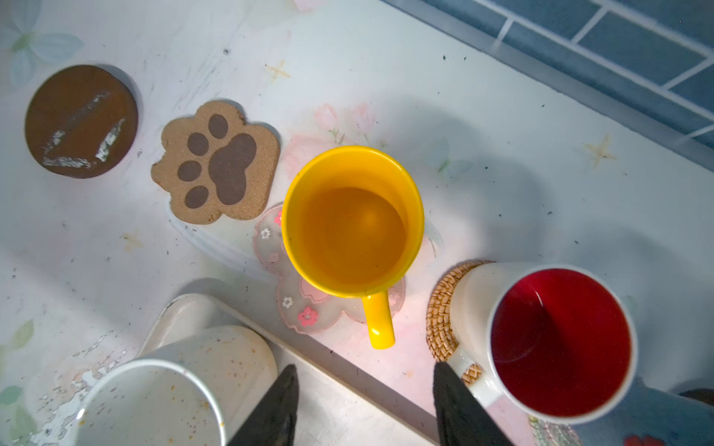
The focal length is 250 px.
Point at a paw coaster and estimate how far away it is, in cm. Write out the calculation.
Pixel: (214, 171)
Opposite edges: (198, 224), (230, 105)
Size in the image = √((230 − 198)² + (224 − 105)²) = 123 px
Actual size ≈ 11.8 cm
Distance from the camera = focal length × actual size ÷ size in the image = 250 × 11.8 ÷ 123 = 24.0 cm
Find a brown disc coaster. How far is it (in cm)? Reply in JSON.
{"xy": [442, 342], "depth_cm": 22.8}
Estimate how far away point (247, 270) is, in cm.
24.6
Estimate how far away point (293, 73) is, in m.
0.27
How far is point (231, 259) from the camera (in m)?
0.25
